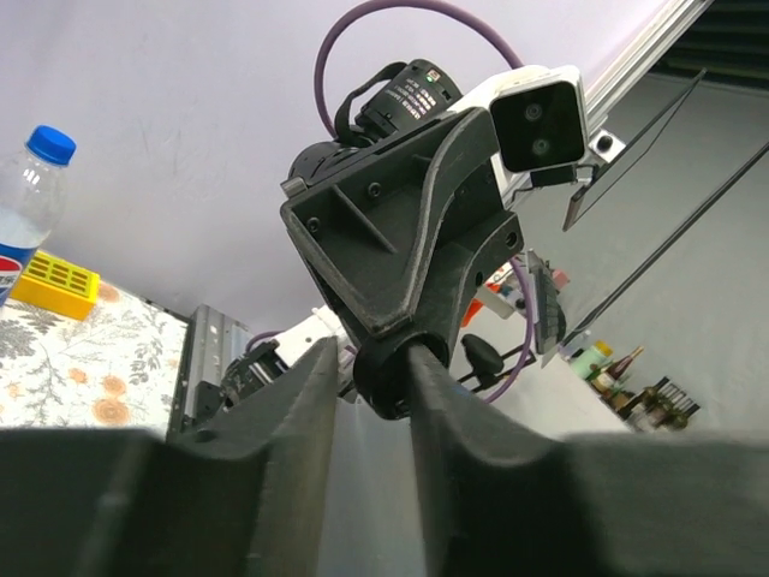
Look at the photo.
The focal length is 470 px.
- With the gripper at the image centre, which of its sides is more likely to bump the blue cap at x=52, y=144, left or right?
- left
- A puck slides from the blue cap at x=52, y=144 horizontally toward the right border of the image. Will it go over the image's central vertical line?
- yes
